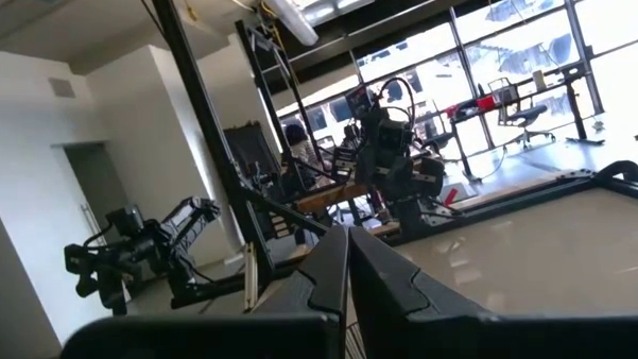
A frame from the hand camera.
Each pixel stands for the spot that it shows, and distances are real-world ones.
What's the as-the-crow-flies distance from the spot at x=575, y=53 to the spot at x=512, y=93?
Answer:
74cm
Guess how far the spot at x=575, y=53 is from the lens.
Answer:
357cm
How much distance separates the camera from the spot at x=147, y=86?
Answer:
339cm
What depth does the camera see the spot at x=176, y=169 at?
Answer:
343cm
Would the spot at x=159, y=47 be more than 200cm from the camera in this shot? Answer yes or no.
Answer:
Yes
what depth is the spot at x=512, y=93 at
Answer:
367cm
